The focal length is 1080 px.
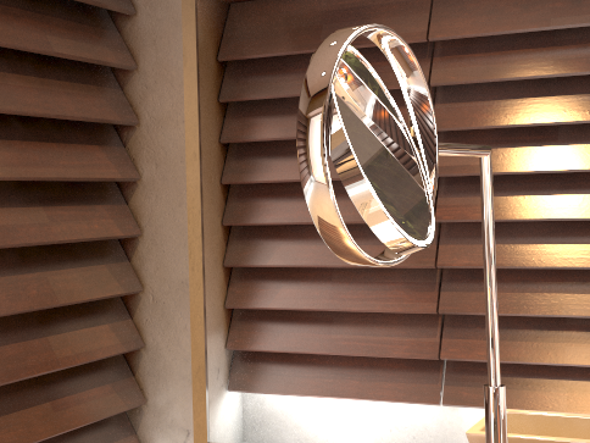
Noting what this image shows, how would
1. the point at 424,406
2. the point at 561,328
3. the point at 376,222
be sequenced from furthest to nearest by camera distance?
the point at 424,406
the point at 561,328
the point at 376,222

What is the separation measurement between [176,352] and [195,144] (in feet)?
2.30

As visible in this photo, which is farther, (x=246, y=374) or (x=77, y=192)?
(x=246, y=374)

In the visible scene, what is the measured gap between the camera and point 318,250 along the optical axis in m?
4.83

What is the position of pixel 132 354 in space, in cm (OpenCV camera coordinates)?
(-56, 45, 369)

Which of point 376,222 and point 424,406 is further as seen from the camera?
point 424,406

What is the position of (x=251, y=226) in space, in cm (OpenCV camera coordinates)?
(-20, 2, 502)

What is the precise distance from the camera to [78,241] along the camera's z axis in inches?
130

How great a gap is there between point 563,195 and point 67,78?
2.11 metres

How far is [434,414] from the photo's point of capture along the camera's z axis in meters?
4.81

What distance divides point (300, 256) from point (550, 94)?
1258mm

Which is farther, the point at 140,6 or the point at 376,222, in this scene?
the point at 140,6

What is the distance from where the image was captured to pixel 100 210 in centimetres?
350

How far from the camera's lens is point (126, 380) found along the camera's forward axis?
3.63 metres

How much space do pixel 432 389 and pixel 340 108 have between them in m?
3.99

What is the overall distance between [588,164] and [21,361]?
2.41 m

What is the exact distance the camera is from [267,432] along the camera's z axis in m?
5.11

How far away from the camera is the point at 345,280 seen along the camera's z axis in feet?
15.8

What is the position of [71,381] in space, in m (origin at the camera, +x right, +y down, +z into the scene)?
(-0.70, 0.50, 3.37)

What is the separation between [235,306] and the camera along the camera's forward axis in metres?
4.95

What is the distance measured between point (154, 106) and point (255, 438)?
6.80 feet

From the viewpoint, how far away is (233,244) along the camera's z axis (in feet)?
16.4

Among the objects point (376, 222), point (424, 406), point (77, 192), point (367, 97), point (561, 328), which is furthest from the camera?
point (424, 406)
